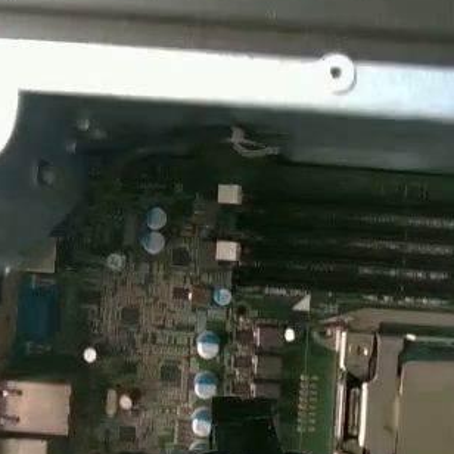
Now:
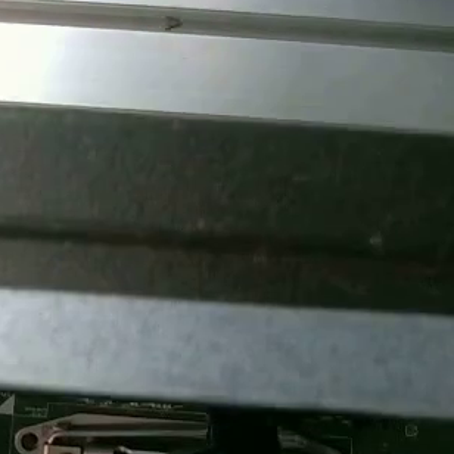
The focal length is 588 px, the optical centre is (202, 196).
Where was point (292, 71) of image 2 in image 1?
out of view
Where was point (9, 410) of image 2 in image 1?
[306, 306]
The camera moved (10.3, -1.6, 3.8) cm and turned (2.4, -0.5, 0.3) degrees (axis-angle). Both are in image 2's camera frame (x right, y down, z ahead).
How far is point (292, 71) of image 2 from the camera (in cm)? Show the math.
Same point in image 1: out of view, so can't triangulate
Depth: about 21.7 cm
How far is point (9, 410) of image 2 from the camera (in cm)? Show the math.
Same point in image 1: (306, 306)
Lens distortion: small
With the camera's turn undone = (306, 306) rotated by (-2.4, 0.5, -0.3) degrees = (313, 331)
Disparity in x = 313 - 9 = 304 px
Pixels from centre = 313 - 202 = 111 px
Depth = (focal length * move right - pixels from centre * move ahead) / disparity = (588 * 10.3 - 111 * 3.8) / 304 = (6056.4 - 421.8) / 304 = 5634.6 / 304 = 18.5 cm
